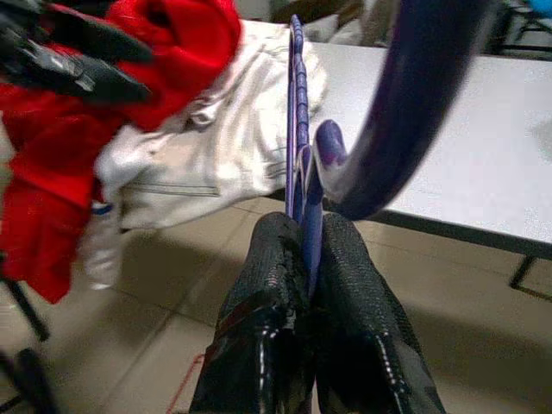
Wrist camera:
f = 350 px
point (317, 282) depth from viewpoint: 70 millimeters.
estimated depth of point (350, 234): 75 millimeters.
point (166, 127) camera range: 359 millimeters.
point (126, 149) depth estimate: 351 millimeters.
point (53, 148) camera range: 327 millimeters.
